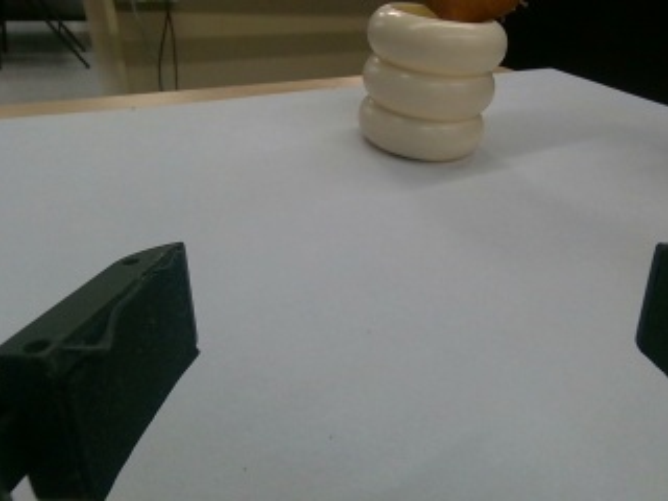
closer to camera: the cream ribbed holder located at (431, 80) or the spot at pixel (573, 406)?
spot at pixel (573, 406)
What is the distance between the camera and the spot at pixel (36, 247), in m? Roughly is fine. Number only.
0.23
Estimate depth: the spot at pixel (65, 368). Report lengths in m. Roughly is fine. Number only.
0.06
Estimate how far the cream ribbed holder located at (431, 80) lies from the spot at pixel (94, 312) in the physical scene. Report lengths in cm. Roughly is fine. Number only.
29
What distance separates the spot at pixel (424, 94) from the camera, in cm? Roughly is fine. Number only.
31
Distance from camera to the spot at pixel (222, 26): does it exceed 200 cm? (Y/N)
N
